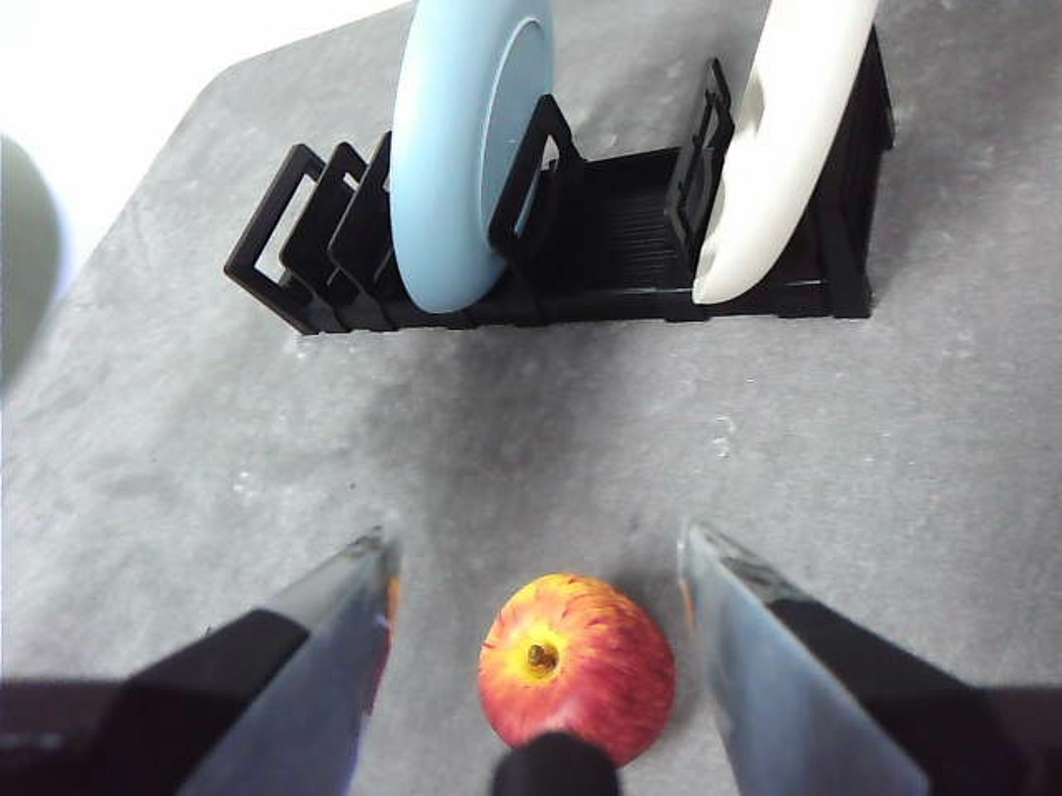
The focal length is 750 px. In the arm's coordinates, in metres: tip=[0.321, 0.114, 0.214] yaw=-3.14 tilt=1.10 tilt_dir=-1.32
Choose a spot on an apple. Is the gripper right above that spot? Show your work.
Apple: pixel (579, 664)
Spot straight below the gripper: (775, 775)
Error right in the image: about -0.049 m
Error up in the image: about 0.027 m
Image right, in the arm's axes = (cos(yaw), sin(yaw)) = (cos(-3.14), sin(-3.14)) = (-1.000, -0.002)
Image up, in the arm's axes = (-sin(yaw), cos(yaw)) = (0.002, -1.000)
Move = error right * image right + error up * image up = -0.049 * (-1.000, -0.002) + 0.027 * (0.002, -1.000) = (0.049, -0.027) m
New position = tip + move = (0.321, 0.114) + (0.049, -0.027) = (0.370, 0.087) m
Distance to move = sqrt(0.049^2 + (-0.027)^2) = 0.056 m
Lined up (within 0.02 m)? 0.056 >= 0.02, so no
